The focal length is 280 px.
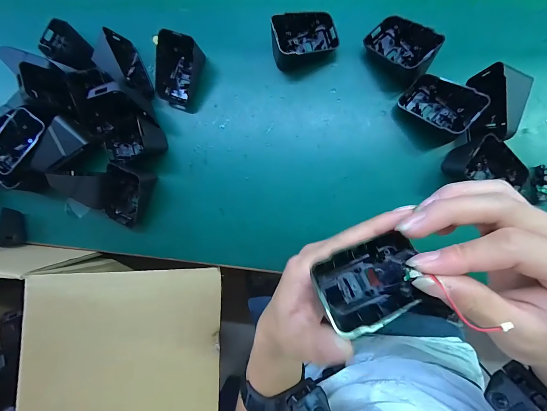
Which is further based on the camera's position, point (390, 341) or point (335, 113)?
point (390, 341)

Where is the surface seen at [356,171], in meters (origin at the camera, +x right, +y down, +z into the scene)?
(0.089, -0.036, 0.297)

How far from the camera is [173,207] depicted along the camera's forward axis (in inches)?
12.70

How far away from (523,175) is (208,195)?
12.54 inches

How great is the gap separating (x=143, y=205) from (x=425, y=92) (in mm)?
325

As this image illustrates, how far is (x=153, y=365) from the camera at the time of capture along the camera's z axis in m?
0.298

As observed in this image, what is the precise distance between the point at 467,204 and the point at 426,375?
27.9 centimetres

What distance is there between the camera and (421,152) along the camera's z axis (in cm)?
29.2

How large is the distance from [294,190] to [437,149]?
156 mm

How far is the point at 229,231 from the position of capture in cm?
32.4

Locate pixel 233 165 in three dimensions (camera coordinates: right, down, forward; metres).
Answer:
(-0.046, -0.046, 0.321)

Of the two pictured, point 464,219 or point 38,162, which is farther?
point 38,162

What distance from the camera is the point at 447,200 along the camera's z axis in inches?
6.11

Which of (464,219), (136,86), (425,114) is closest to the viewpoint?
(464,219)

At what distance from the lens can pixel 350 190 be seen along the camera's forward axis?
29.7 centimetres

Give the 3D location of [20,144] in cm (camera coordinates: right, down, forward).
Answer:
(-29.3, -7.0, 32.2)

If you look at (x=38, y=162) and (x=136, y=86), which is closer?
(x=38, y=162)

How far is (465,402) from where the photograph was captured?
0.295 m

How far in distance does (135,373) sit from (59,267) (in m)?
0.138

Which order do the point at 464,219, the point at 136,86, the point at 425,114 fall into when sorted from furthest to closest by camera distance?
1. the point at 136,86
2. the point at 425,114
3. the point at 464,219

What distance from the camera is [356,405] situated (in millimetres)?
306

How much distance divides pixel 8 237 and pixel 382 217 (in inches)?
16.25

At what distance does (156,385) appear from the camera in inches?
11.69
